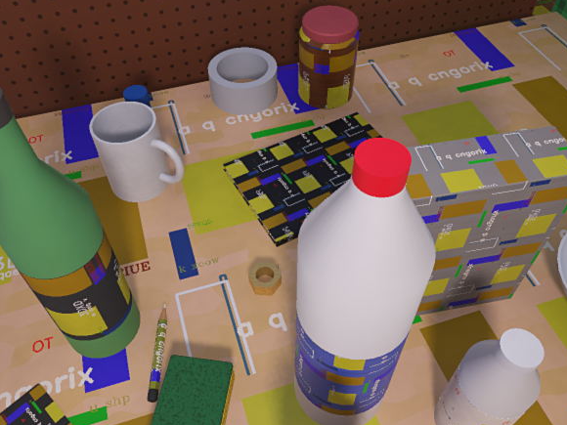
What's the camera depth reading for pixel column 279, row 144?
724 millimeters.
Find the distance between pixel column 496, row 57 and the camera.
867 millimeters.
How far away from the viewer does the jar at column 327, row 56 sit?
708 millimeters.
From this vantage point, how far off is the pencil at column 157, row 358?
528 millimeters.
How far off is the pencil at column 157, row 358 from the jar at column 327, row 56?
440 millimeters.
